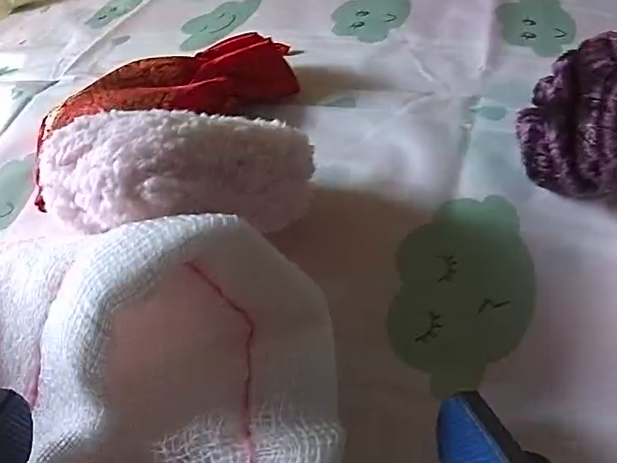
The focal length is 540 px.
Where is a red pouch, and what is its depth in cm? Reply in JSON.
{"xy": [183, 85], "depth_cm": 21.3}
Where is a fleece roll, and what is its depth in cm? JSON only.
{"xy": [174, 173], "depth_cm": 13.2}
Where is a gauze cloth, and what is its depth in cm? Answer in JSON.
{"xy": [192, 379], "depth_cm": 11.2}
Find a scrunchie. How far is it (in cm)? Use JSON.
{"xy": [591, 116], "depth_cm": 12.7}
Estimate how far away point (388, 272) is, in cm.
15.6
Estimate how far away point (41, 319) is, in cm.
13.0
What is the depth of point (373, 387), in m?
0.134
